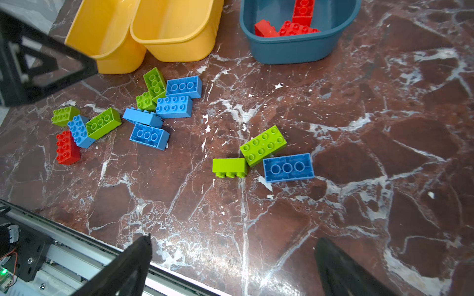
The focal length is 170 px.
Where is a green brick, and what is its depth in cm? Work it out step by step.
Pixel: (269, 142)
Edge pixels: (245, 157), (281, 134)
Size in the image = √((281 − 245)² + (157 − 134)²) = 43 px
Actual size ≈ 6.3 cm
Depth = focal length × actual size ÷ size in the image = 170 × 6.3 ÷ 43 = 24.9 cm
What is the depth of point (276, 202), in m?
0.245
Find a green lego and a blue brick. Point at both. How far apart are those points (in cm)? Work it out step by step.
Green lego: pixel (229, 168), depth ≈ 24.1 cm
Blue brick: pixel (292, 168), depth ≈ 23.1 cm
Difference across the image ≈ 8.7 cm
Depth difference = 24.1 − 23.1 = 1.0 cm
Total distance = √(difference across the image² + depth difference²) = √(8.7² + 1.0²) = 8.8 cm
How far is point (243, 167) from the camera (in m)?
0.237
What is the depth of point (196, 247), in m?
0.255
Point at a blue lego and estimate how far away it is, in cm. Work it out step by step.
Pixel: (148, 136)
Edge pixels: (147, 145), (152, 127)
Size in the image = √((152 − 147)² + (145 − 127)²) = 19 px
Actual size ≈ 3.4 cm
Depth = focal length × actual size ÷ size in the image = 170 × 3.4 ÷ 19 = 30.4 cm
